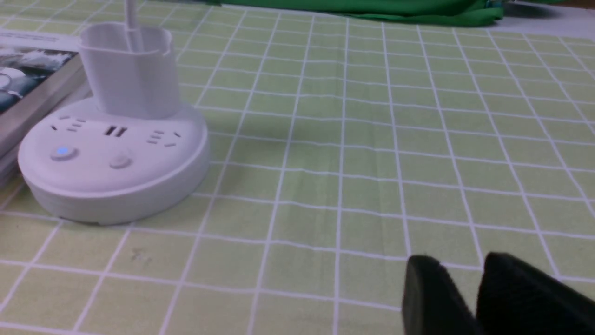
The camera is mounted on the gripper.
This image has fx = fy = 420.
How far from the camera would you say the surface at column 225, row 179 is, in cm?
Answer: 33.5 centimeters.
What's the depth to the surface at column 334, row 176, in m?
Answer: 0.344 meters.
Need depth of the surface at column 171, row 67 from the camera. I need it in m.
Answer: 0.321 meters.
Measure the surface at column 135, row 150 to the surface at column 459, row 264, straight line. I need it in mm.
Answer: 239 millimeters.
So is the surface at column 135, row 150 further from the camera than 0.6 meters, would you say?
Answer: No.
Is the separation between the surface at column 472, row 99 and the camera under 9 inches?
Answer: No.
